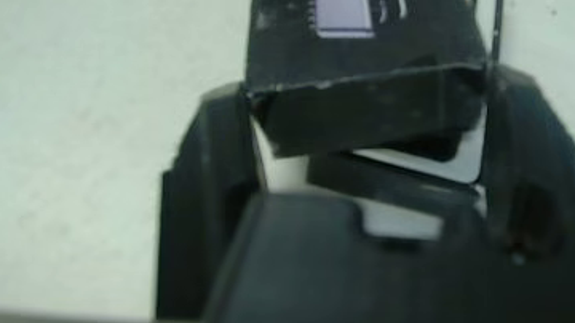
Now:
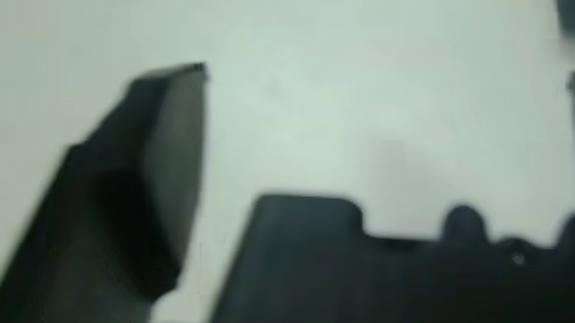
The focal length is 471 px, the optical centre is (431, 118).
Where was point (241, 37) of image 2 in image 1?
out of view
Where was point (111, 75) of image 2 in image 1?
out of view
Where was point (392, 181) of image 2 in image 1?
out of view
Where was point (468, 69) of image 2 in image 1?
[70, 276]
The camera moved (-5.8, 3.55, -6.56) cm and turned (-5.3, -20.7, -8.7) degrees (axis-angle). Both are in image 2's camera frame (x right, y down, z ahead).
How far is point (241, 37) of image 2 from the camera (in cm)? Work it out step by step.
Match in image 1: out of view, so can't triangulate
Depth: about 19.6 cm
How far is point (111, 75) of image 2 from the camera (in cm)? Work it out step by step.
Match in image 1: out of view, so can't triangulate
Depth: about 18.5 cm
